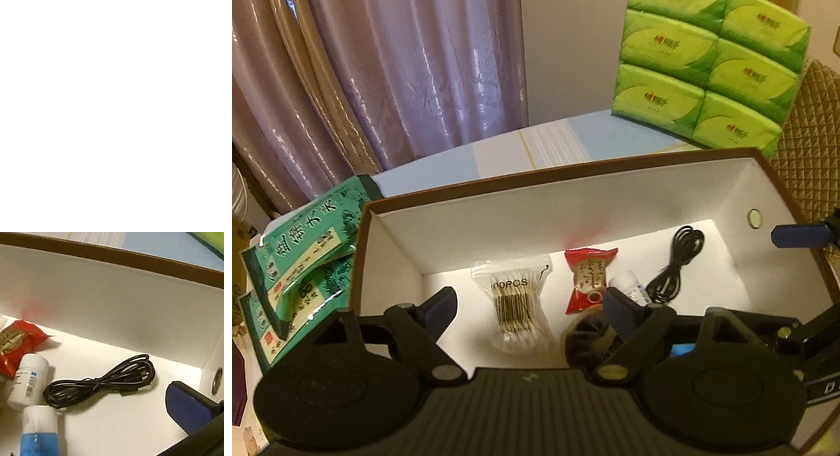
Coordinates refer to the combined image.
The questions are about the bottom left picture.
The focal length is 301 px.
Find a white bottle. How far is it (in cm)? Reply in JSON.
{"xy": [31, 379], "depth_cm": 24.2}
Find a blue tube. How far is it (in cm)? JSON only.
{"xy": [40, 439], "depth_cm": 20.7}
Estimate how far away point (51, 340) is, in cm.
29.3
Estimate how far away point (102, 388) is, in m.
0.24
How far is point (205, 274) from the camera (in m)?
0.18
